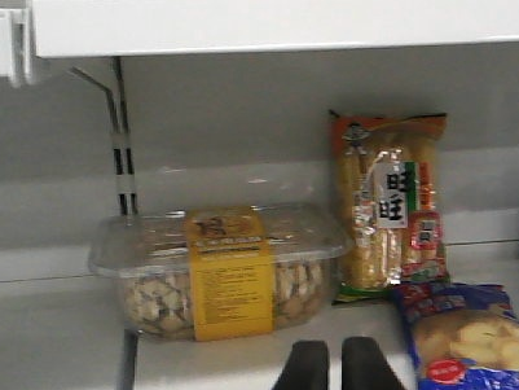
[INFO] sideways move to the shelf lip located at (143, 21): 8.8 cm left
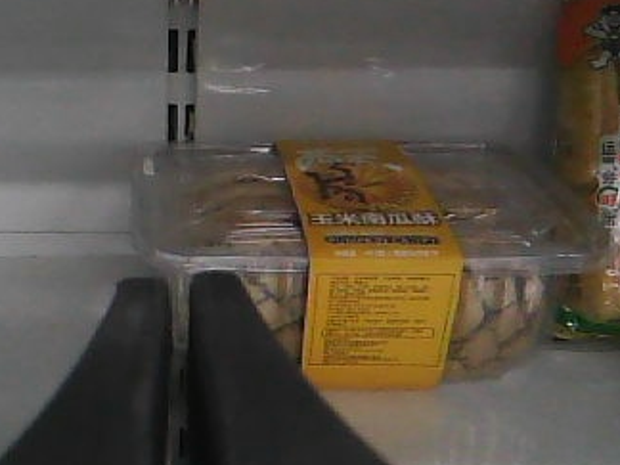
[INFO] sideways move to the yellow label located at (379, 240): 10.5 cm right
